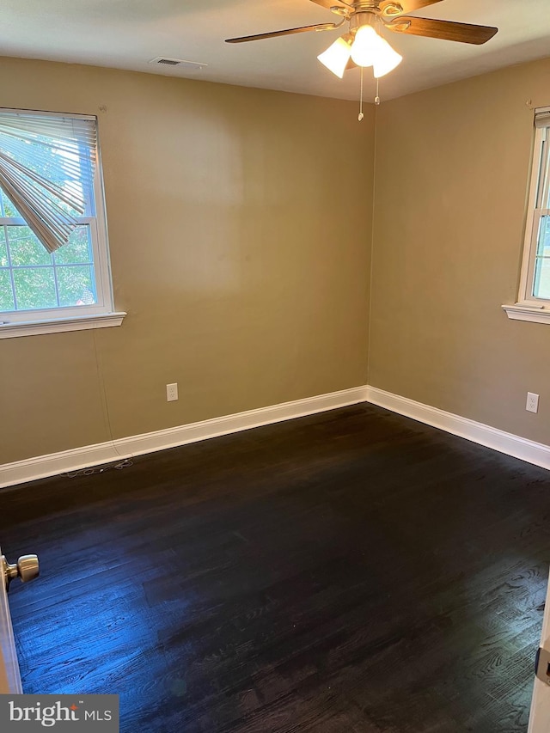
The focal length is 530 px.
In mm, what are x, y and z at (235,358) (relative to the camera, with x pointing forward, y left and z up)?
(3891, 294, 57)

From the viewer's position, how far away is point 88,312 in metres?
3.28

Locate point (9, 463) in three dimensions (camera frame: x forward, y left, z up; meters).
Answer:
(3.15, 1.59, -0.58)

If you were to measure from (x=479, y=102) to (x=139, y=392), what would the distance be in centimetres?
289

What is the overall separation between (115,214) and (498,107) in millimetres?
2449

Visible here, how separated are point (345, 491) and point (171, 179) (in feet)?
7.29

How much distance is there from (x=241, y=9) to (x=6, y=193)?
159cm

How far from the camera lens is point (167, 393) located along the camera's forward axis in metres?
3.64

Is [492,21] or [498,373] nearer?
[492,21]

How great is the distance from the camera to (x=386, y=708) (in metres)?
1.68

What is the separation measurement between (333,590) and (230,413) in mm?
1927

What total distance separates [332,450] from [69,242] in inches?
84.2

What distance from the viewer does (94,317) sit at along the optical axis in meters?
3.24

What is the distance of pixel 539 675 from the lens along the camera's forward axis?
743 millimetres

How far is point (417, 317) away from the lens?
13.4 feet

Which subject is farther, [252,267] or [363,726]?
[252,267]

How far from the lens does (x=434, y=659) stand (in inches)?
73.4

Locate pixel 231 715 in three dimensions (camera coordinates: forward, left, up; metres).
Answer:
(1.66, 0.14, -1.09)

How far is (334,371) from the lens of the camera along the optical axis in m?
4.43

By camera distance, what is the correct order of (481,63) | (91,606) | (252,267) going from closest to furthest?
(91,606) → (481,63) → (252,267)

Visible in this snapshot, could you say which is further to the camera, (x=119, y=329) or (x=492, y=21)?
(x=119, y=329)

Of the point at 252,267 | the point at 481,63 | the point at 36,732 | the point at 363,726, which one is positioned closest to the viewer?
the point at 36,732

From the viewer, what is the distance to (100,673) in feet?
5.92
